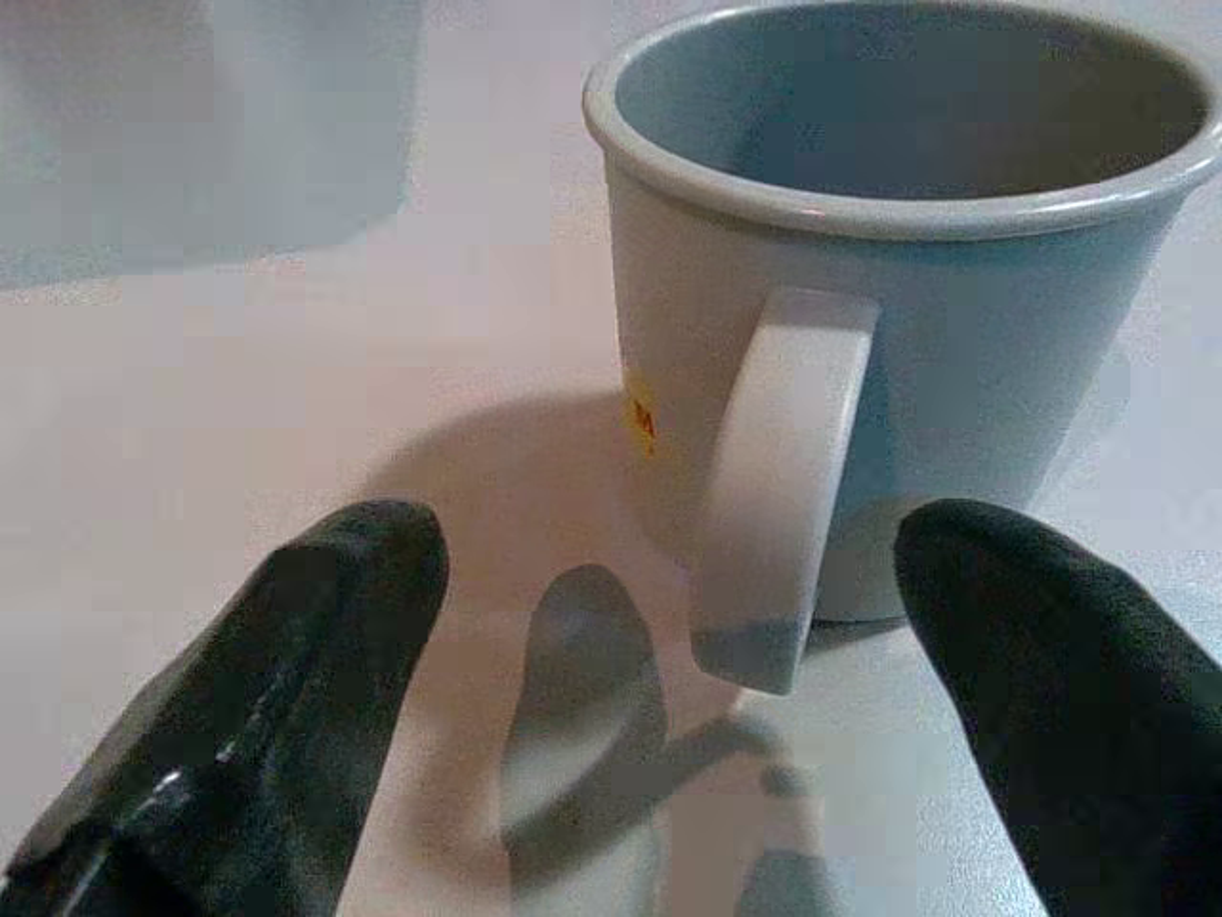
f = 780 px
How wide is the pale mug handle where the fingers would close on it?
Maybe 13 mm.

